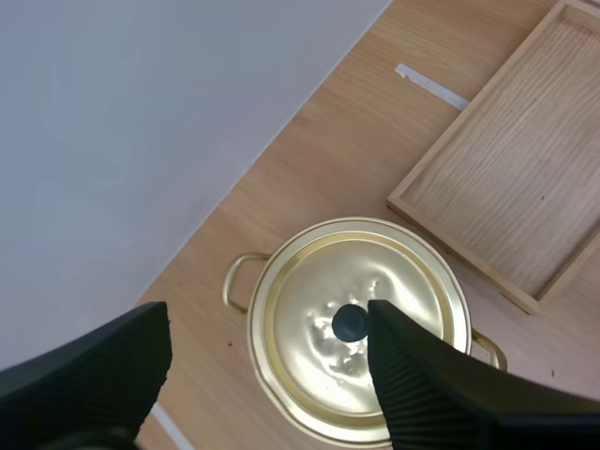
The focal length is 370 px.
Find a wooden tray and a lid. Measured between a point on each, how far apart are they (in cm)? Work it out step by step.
Wooden tray: at (504, 189), depth ≈ 33.6 cm
Lid: at (352, 260), depth ≈ 29.5 cm
Difference across the image ≈ 15.9 cm
Depth difference = 33.6 - 29.5 = 4.1 cm
Straight-line distance = √(difference across the image² + depth difference²) = √(15.9² + 4.1²) = 16.4 cm
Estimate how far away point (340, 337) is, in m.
0.255
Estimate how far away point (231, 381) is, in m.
0.367
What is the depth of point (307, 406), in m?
0.276
